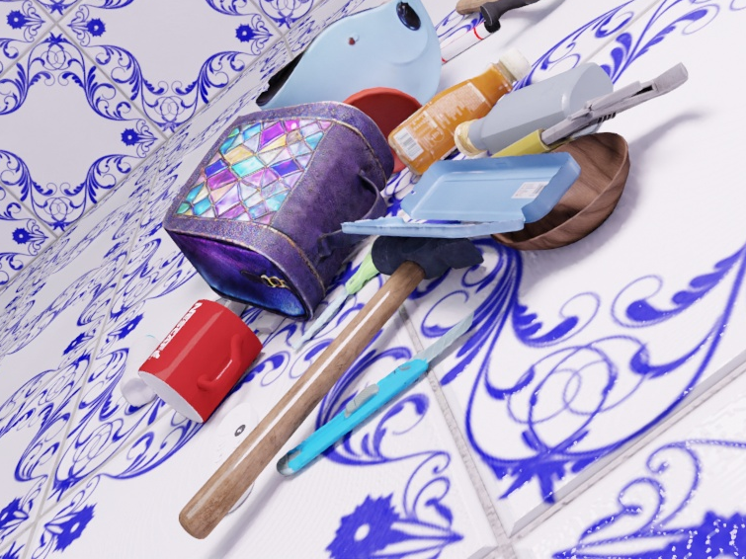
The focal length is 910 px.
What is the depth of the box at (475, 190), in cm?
73.1
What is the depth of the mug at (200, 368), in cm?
90.4
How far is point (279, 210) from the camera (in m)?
0.893
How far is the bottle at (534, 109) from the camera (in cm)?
84.2
